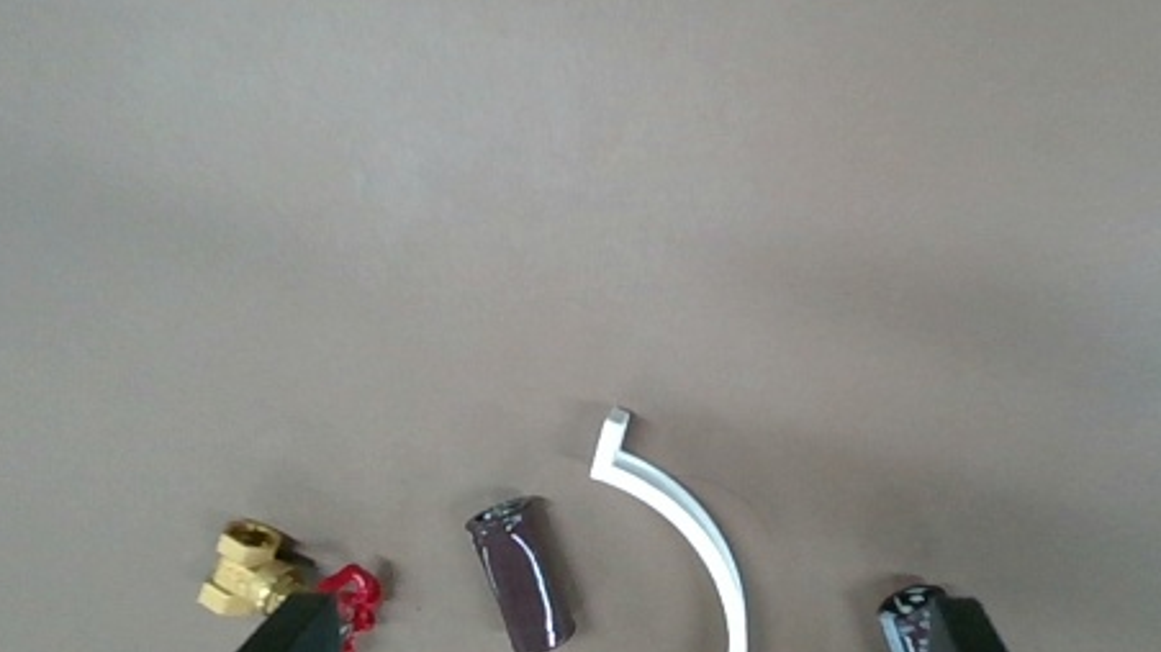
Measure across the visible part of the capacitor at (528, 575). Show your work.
Actual size ≈ 6.6 cm
Endpoints: (501, 504), (556, 649)
Apparent size = √((556 - 501)² + (649 - 504)²) = 155 px
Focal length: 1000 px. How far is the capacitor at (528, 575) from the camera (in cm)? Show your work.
Distance from the camera = focal length × actual size / apparent size = 1000 × 6.6 / 155 = 42.6 cm
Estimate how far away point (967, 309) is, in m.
0.43
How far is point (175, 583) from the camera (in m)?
0.46
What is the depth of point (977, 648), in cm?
13.1
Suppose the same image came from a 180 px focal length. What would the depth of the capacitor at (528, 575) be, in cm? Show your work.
Distance from the camera = focal length × actual size / apparent size = 180 × 6.6 / 155 = 7.7 cm
